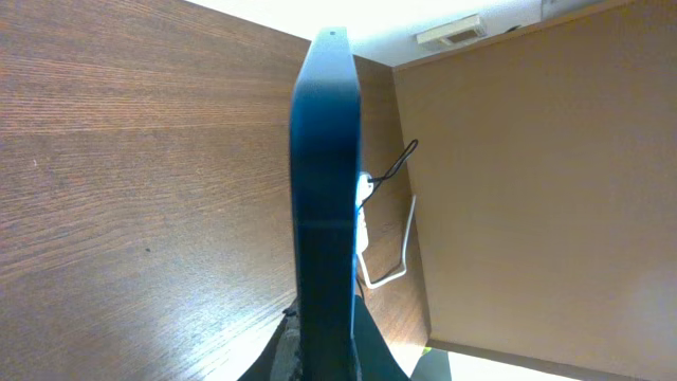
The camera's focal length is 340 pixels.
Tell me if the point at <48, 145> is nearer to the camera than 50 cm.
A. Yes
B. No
A. Yes
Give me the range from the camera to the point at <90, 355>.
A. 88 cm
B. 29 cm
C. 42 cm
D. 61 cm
B. 29 cm
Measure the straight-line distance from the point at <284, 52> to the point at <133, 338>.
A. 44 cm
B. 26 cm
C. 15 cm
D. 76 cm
A. 44 cm
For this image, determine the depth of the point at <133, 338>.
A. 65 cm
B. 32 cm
B. 32 cm
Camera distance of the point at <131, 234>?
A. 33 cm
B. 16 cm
A. 33 cm
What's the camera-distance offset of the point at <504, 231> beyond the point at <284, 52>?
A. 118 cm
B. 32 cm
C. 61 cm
B. 32 cm
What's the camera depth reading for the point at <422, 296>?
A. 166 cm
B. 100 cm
B. 100 cm
